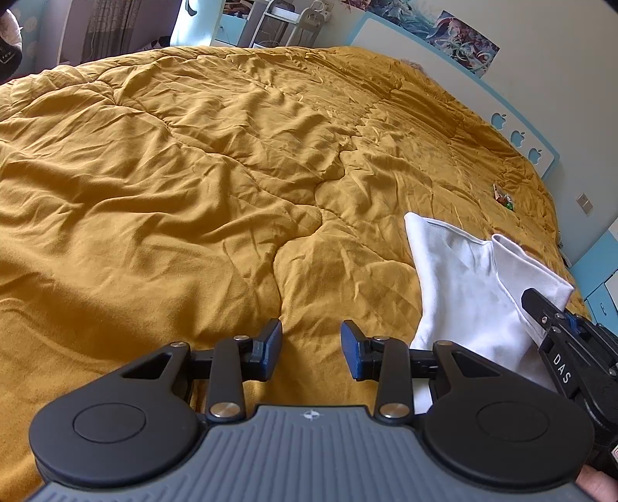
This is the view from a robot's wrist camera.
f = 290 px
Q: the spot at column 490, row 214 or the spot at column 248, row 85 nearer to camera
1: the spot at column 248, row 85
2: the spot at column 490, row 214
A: 1
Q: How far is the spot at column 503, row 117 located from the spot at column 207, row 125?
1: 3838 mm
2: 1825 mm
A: 2
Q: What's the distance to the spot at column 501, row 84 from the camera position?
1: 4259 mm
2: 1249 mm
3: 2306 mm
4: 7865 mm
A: 2
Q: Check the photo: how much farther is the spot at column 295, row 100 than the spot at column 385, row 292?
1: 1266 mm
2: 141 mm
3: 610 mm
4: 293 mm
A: 4
